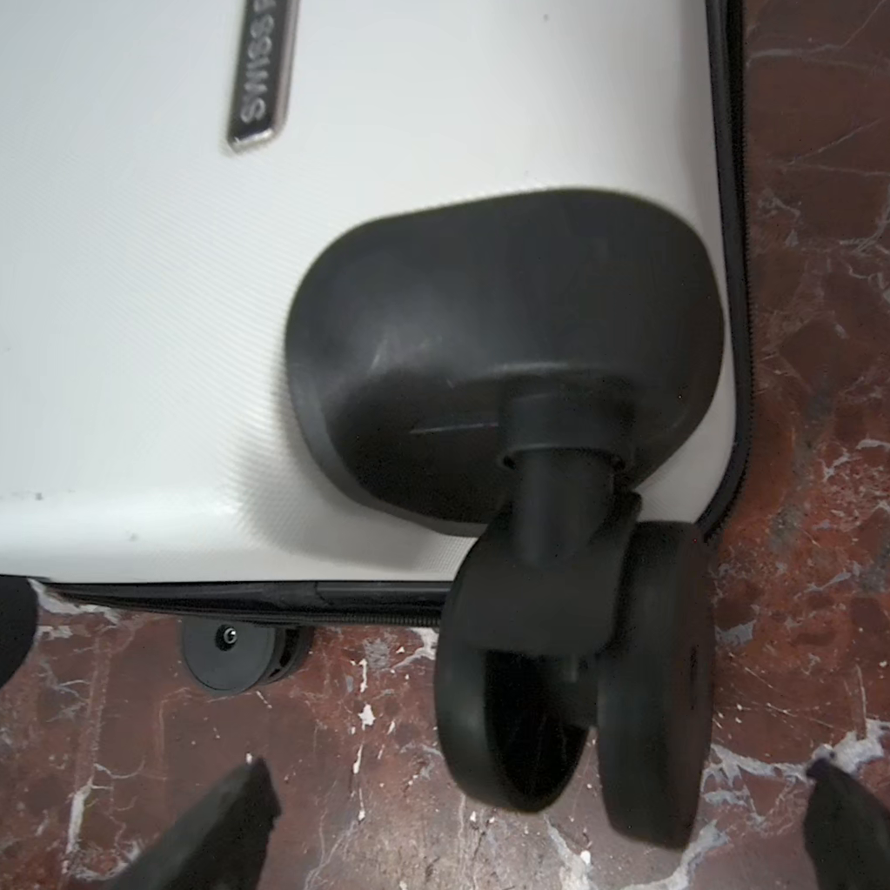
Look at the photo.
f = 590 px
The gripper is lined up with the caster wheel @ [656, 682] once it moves 0.02 metres right and 0.02 metres up.
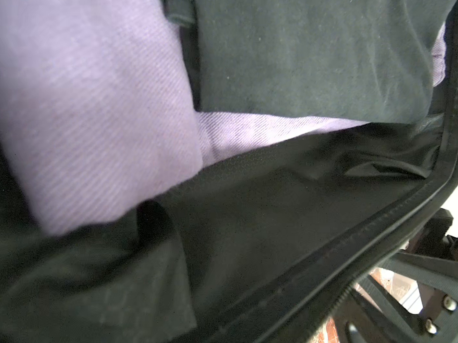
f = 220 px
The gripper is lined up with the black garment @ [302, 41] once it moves 0.04 metres right and 0.09 metres up.
